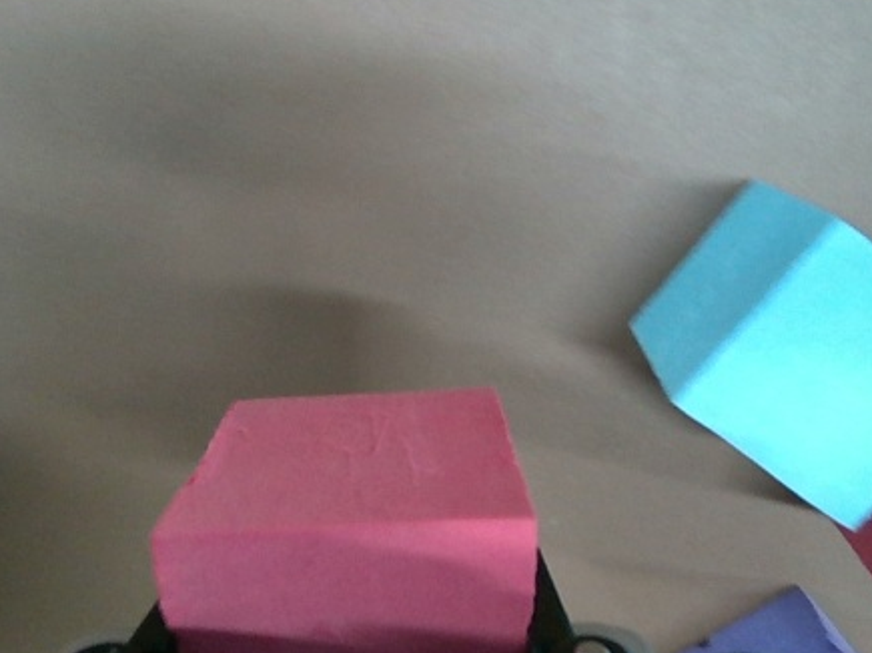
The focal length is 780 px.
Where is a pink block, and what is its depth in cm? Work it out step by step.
Location: (347, 539)
Endpoints: (157, 580), (534, 580)
Apparent size = 534 − 157 = 377 px
Physical size ≈ 5.9 cm
Depth = focal length × physical size ÷ apparent size = 780 × 5.9 ÷ 377 = 12.2 cm
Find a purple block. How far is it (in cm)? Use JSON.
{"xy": [788, 631], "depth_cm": 25.6}
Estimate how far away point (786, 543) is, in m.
0.265
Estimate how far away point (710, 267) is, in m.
0.220
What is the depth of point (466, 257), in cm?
24.3
